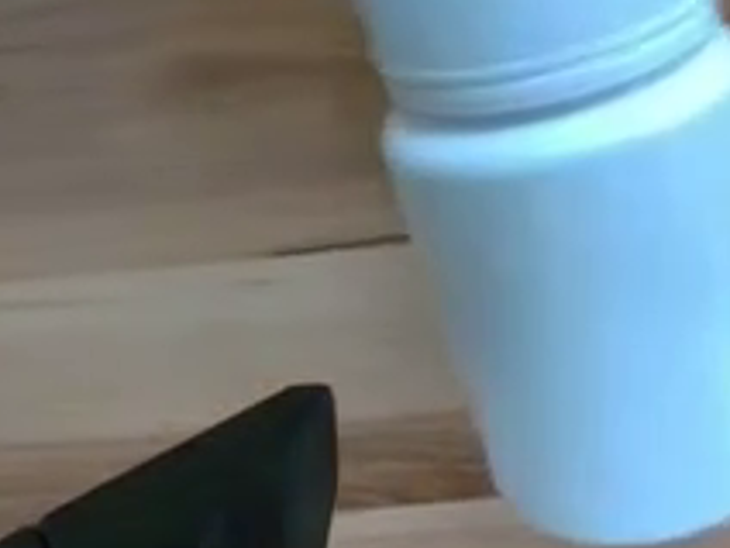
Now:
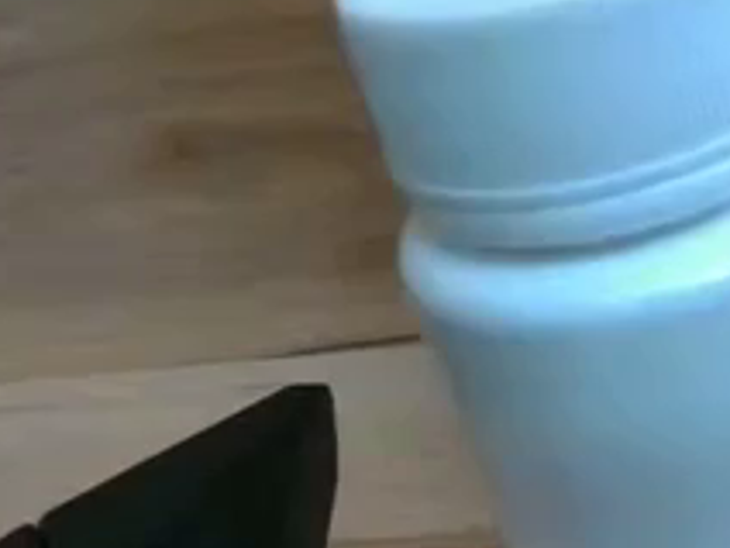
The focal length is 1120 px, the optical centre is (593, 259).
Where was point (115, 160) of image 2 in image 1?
[141, 83]
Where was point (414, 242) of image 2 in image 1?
[396, 119]
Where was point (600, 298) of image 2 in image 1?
[535, 151]
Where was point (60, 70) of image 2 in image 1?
[101, 7]
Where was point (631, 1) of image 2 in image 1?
out of view
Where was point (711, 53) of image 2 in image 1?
out of view
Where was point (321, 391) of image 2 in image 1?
on the gripper
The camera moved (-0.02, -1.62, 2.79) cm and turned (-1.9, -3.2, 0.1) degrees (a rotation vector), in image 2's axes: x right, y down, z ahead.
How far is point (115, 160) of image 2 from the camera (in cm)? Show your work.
Match in image 1: (141, 83)
Lens distortion: small
Corrected for the turn = (141, 83) rotated by (1.9, 3.2, -0.1) degrees = (210, 49)
Parallax in y = 49 - 160 = -111 px
Pixels from centre = 49 - 259 = -210 px
Depth = (focal length · move down - pixels from centre · move ahead) / parallax = (1120 · (-1.62) - (-210) · 2.79) / (-111) = (-1814.4 - (-585.9)) / (-111) = -1228.5 / (-111) = 11.1 cm
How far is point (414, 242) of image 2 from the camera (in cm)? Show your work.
Match in image 1: (396, 119)
Lens distortion: small
Corrected for the turn = (396, 119) rotated by (1.9, 3.2, -0.1) degrees = (459, 83)
Parallax in y = 83 - 242 = -159 px
Pixels from centre = 83 - 259 = -176 px
Depth = (focal length · move down - pixels from centre · move ahead) / parallax = (1120 · (-1.62) - (-176) · 2.79) / (-159) = (-1814.4 - (-491.04)) / (-159) = -1323.36 / (-159) = 8.3 cm
